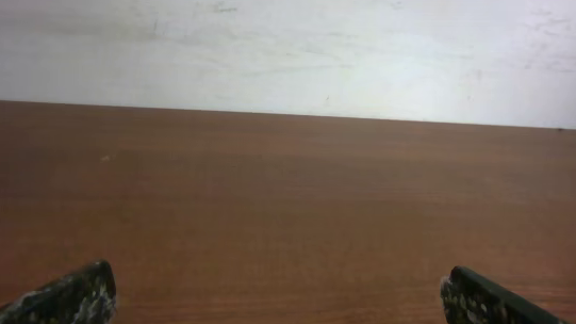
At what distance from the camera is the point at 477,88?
0.638m

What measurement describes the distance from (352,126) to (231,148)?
22.8 cm

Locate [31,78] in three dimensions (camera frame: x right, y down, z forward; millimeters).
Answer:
(-432, -141, 575)

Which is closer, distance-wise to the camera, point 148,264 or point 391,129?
point 148,264

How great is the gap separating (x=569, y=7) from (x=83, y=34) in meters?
0.805

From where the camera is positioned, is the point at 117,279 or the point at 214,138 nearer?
the point at 117,279

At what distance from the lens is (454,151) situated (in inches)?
22.25

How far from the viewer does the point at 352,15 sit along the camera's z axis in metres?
0.561

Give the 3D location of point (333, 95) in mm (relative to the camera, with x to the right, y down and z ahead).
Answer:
(83, -120, 626)

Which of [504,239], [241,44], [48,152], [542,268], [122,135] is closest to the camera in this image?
[542,268]

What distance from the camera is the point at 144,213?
0.373 m

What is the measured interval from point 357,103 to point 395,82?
0.077 metres

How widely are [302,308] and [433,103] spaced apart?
499 mm

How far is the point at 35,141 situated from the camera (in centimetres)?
47.9

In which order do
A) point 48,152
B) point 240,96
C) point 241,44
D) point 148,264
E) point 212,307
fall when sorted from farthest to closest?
point 240,96 > point 241,44 > point 48,152 > point 148,264 > point 212,307

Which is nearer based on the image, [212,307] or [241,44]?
[212,307]

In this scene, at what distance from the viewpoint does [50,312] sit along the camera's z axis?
68mm

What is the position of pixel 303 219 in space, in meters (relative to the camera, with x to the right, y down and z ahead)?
(0.018, 0.064, 0.388)

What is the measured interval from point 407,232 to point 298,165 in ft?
0.561

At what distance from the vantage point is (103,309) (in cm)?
8.8

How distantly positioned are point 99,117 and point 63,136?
73 mm

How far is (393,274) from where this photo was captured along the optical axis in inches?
12.97

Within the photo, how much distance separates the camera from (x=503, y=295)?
0.246ft
